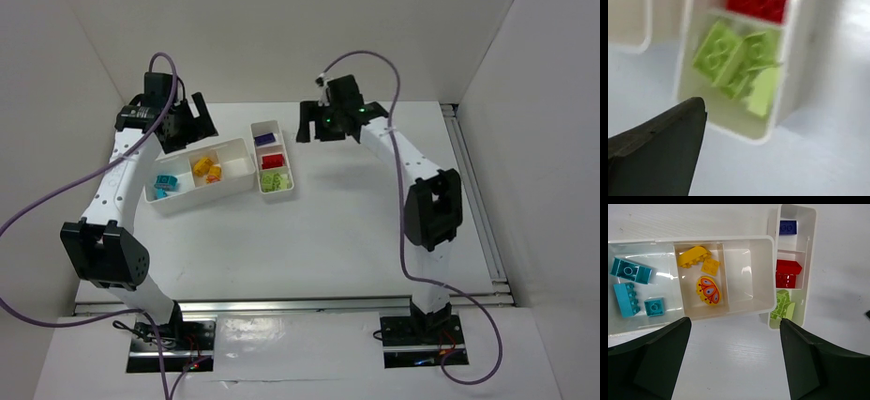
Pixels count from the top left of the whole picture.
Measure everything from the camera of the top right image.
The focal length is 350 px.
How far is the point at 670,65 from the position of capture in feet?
1.299

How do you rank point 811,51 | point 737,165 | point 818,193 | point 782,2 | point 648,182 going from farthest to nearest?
1. point 737,165
2. point 818,193
3. point 811,51
4. point 782,2
5. point 648,182

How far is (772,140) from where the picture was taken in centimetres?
34.8

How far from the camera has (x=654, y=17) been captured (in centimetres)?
28.2

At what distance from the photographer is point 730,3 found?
31.1cm

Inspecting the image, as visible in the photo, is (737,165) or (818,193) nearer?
(818,193)

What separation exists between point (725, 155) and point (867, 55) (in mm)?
182

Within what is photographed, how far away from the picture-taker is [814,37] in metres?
0.304

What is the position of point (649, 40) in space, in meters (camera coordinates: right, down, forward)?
(-0.068, -0.045, 0.282)

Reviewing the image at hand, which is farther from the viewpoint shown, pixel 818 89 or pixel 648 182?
pixel 818 89

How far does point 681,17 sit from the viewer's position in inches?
12.22

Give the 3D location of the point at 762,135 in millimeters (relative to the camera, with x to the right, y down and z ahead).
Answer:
(20, 30, 288)

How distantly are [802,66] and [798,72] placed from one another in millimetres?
11

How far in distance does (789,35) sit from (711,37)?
3.41 inches

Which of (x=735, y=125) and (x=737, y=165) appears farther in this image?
(x=737, y=165)

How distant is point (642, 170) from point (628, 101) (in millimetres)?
354

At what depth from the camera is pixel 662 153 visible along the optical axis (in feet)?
0.370

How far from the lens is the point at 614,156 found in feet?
0.301

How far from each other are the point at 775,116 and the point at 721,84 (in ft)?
0.243

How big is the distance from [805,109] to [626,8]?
20.6 centimetres

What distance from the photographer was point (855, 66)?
29.0 cm

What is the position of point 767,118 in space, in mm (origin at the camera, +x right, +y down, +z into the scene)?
(26, 17, 310)

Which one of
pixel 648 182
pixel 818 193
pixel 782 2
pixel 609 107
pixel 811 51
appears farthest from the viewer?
pixel 609 107
